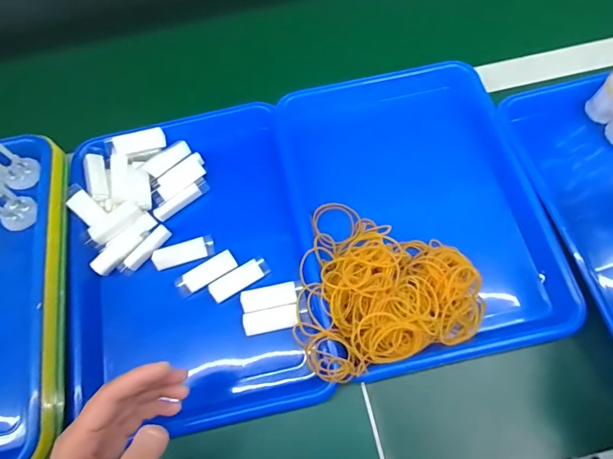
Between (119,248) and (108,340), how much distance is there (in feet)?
0.31

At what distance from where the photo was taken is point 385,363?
1.229ft

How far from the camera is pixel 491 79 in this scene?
0.56 meters

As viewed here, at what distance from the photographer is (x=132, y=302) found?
42.8 cm

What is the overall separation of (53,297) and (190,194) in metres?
0.17

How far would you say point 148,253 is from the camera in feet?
1.43

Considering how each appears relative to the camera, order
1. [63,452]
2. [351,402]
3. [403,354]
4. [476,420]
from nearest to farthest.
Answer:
[63,452], [403,354], [351,402], [476,420]

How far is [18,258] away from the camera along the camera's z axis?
46.2cm

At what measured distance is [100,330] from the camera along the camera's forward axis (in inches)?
16.34

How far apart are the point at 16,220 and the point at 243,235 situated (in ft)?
0.77

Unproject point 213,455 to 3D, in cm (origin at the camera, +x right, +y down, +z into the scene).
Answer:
(-9.0, 21.9, 39.2)

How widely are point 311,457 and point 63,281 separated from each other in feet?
1.01

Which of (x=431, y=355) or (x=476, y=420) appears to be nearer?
(x=431, y=355)

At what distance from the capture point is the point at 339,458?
16.17 inches

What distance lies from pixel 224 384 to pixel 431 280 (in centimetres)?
22.8

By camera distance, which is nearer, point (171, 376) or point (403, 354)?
point (171, 376)

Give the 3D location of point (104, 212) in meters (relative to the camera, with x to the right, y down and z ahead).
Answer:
(-0.221, -0.018, 0.445)

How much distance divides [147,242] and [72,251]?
0.07m

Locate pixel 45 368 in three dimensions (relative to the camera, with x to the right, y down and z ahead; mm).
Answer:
(-232, 124, 360)

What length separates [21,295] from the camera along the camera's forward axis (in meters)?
0.48

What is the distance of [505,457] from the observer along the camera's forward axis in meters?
0.43

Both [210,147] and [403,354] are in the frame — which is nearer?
[403,354]

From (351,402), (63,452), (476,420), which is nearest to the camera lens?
(63,452)
